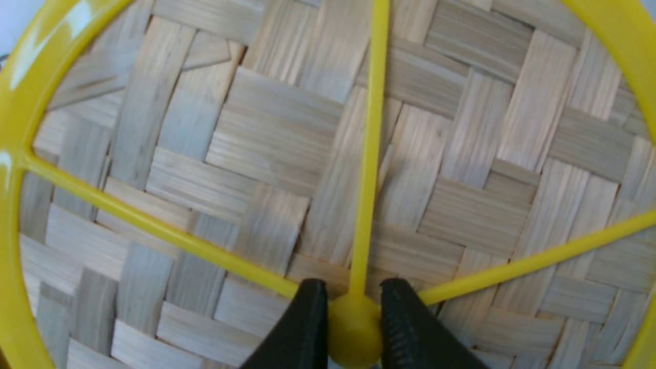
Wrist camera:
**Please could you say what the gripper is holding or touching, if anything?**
The dark gripper tips are on either side of a rounded yellow piece and appear to be gripping it.

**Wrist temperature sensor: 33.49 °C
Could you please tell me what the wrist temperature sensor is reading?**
The wrist temperature sensor is reading 33.49 °C.

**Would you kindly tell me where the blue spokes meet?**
The spokes are yellow, meeting near the bottom centre.

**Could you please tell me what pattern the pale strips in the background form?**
A criss-cross woven pattern.

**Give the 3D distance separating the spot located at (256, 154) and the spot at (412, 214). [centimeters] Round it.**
4 cm

